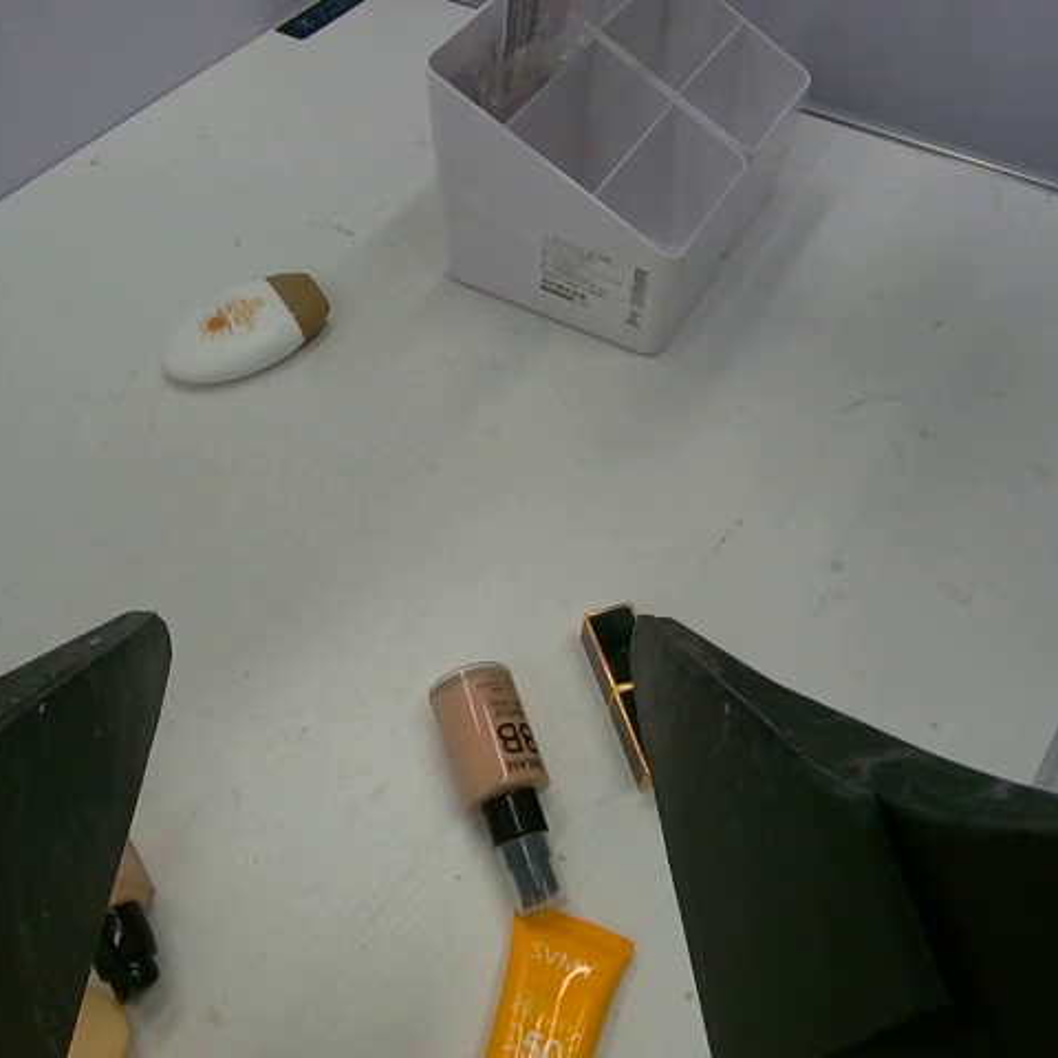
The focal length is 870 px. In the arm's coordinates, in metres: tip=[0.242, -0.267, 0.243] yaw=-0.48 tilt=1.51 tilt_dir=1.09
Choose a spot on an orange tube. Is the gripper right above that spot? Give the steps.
Orange tube: pixel (567, 964)
Spot straight below the gripper: (450, 921)
Gap right in the picture: about 0.043 m
Gap up in the picture: about -0.017 m
Picture right, in the arm's axes = (cos(yaw), sin(yaw)) = (cos(-0.48), sin(-0.48)) = (0.887, -0.462)
Picture up, in the arm's axes = (-sin(yaw), cos(yaw)) = (0.462, 0.887)
Move = gap right * picture right + gap up * picture up = 0.043 * (0.887, -0.462) + (-0.017) * (0.462, 0.887) = (0.030, -0.035) m
Target = tip + move = (0.242, -0.267) + (0.030, -0.035) = (0.272, -0.302) m
Distance to move = sqrt(0.030^2 + (-0.035)^2) = 0.046 m
Lined up (within 0.02 m)? 0.046 >= 0.02, so no
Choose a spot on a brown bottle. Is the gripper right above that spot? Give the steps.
Brown bottle: pixel (499, 770)
Spot straight below the gripper: (450, 921)
Gap right in the picture: about 0.021 m
Gap up in the picture: about 0.047 m
Picture right, in the arm's axes = (cos(yaw), sin(yaw)) = (cos(-0.48), sin(-0.48)) = (0.887, -0.462)
Picture up, in the arm's axes = (-sin(yaw), cos(yaw)) = (0.462, 0.887)
Move = gap right * picture right + gap up * picture up = 0.021 * (0.887, -0.462) + 0.047 * (0.462, 0.887) = (0.040, 0.032) m
Target = tip + move = (0.242, -0.267) + (0.040, 0.032) = (0.282, -0.235) m
Distance to move = sqrt(0.040^2 + 0.032^2) = 0.051 m
Lined up (within 0.02 m)? 0.051 >= 0.02, so no
